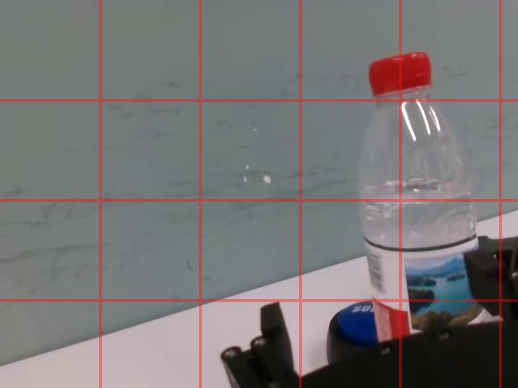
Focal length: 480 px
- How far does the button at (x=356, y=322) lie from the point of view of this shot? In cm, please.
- Approximately 36.7 cm.
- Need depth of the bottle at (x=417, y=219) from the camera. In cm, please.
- 25.7 cm.
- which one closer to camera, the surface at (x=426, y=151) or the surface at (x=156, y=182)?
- It's the surface at (x=426, y=151).
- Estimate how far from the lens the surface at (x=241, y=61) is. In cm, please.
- 51.1 cm from the camera.
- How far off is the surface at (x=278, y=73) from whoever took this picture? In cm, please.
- Maybe 53.0 cm.
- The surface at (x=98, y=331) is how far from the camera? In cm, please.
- That's 49.9 cm.
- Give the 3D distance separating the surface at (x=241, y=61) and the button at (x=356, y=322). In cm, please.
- 29.5 cm
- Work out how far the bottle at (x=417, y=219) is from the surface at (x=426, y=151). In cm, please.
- roughly 3.6 cm
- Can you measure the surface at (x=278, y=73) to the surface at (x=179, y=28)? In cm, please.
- Straight line: 11.4 cm.
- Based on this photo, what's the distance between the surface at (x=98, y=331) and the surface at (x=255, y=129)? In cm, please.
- About 26.6 cm apart.
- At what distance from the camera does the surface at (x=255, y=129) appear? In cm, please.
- Estimated at 53.0 cm.
